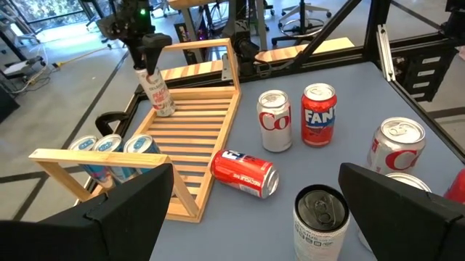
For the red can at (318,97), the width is 5.8 centimetres.
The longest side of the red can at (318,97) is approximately 12.6 centimetres.
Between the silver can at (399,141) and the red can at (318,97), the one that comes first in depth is the silver can.
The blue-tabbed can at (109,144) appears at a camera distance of 38.3 centimetres.
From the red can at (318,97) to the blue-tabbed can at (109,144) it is 36.6 centimetres.
